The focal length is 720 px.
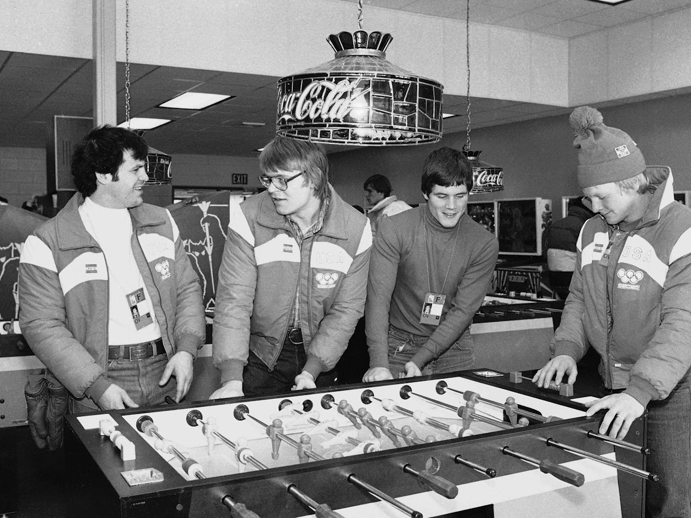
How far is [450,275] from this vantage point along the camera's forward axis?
10.3ft

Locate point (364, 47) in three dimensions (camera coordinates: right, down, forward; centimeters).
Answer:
(5, -53, 179)

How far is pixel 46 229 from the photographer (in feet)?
8.48

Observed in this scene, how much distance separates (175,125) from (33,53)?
13.1ft

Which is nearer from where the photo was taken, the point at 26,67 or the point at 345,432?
the point at 345,432

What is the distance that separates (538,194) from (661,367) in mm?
7196

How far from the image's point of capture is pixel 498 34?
755cm

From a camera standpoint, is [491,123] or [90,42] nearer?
[90,42]

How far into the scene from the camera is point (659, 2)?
6492mm

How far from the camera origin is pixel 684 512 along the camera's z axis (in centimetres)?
221

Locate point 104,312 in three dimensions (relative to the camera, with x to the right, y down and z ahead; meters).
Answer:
(-0.86, 0.19, 2.56)

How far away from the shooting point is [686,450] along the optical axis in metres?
2.23

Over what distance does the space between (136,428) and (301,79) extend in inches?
40.3

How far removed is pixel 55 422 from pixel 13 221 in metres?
2.84

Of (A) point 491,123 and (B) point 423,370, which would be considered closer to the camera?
(B) point 423,370

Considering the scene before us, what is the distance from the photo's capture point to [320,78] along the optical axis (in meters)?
1.68

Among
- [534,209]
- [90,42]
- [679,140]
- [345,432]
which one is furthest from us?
[534,209]

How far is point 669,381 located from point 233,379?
1376 mm

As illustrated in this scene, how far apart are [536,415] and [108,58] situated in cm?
423

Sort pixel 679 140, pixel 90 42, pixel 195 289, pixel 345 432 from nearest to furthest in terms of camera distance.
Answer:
1. pixel 345 432
2. pixel 195 289
3. pixel 90 42
4. pixel 679 140

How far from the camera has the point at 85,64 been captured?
19.5ft

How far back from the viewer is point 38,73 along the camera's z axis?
6.34 metres

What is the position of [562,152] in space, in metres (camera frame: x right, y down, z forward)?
(2.63, -1.30, 8.66)
